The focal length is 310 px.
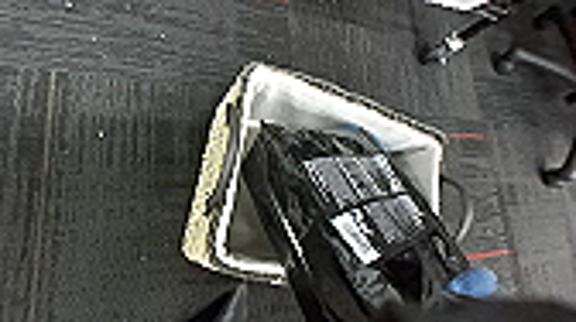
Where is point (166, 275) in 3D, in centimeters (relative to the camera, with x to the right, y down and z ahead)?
(-18.6, 16.8, 48.5)

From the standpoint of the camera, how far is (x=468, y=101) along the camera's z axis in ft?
2.988

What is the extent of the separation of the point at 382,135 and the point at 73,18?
56.4 centimetres

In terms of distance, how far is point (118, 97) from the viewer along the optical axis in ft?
1.667

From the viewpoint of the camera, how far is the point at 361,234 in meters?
0.344

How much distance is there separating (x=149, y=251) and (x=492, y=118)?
101.4 cm

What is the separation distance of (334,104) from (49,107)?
438 millimetres

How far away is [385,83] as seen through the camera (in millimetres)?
782

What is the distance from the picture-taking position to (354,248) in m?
0.325

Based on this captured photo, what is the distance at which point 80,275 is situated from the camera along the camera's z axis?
1.439 feet

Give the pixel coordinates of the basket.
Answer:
(217,172)

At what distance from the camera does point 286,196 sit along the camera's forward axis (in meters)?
0.357

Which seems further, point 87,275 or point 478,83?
point 478,83

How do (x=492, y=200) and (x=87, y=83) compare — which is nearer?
(x=87, y=83)

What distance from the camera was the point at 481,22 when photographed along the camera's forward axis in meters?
0.750

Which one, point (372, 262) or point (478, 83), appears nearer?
point (372, 262)

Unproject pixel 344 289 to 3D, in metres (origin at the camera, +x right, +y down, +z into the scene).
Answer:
(0.059, 0.117, 0.298)

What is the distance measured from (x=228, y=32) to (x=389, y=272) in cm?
53.8

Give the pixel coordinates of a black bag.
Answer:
(361,214)
